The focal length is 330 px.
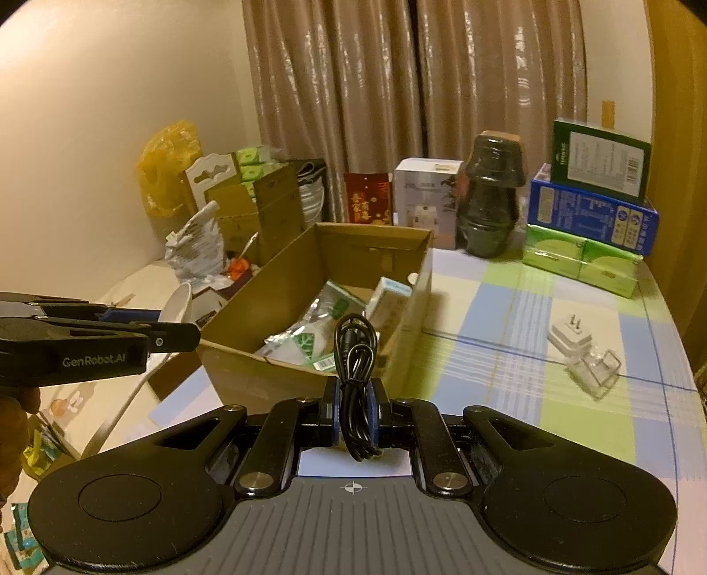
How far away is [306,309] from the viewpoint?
585mm

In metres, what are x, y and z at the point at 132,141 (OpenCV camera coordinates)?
(-1.098, -0.824, 1.230)

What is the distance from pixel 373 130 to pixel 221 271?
107.6cm

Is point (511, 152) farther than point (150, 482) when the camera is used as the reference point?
Yes

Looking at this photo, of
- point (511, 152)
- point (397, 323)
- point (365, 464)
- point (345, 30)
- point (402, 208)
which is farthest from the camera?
point (345, 30)

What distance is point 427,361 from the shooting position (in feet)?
1.511

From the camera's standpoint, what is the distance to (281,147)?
6.257 feet

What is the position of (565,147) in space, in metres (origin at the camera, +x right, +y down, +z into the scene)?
(0.394, -0.293, 0.466)

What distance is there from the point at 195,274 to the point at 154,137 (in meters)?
0.867

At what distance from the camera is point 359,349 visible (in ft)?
0.504

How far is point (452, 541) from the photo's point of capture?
0.134 ft

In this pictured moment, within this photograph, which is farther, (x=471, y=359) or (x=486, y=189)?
(x=486, y=189)

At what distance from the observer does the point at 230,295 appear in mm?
1130

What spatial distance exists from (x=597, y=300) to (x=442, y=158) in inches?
48.87

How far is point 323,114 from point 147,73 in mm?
1012

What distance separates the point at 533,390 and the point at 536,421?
0.052m

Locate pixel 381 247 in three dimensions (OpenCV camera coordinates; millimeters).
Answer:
(49, -100, 561)

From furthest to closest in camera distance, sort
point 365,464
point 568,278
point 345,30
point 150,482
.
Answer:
point 345,30 > point 568,278 > point 365,464 > point 150,482

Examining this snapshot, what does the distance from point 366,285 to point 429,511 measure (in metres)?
0.574

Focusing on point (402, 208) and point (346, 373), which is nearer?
point (346, 373)

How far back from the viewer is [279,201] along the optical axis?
139.1cm

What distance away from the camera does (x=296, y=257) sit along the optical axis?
53.4 centimetres

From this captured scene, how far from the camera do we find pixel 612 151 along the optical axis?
40.6 centimetres
